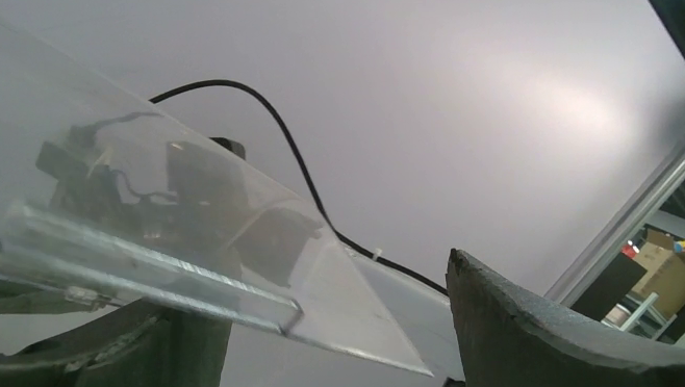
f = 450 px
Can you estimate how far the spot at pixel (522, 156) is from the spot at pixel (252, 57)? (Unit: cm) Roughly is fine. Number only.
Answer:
41
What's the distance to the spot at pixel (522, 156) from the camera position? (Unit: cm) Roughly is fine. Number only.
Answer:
66
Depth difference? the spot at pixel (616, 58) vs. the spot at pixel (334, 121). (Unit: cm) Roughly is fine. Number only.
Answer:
9
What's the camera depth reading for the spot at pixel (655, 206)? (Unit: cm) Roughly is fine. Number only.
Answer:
75
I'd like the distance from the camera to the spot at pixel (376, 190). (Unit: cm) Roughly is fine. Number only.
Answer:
61
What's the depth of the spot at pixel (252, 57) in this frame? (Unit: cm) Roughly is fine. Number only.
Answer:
51
